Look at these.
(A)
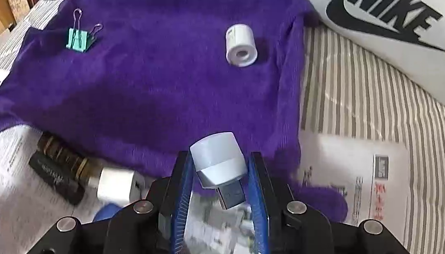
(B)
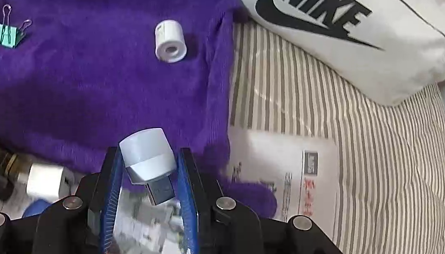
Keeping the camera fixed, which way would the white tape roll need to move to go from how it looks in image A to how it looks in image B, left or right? Left
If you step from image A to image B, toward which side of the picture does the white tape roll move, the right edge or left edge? Left edge
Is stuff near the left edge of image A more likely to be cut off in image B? Yes
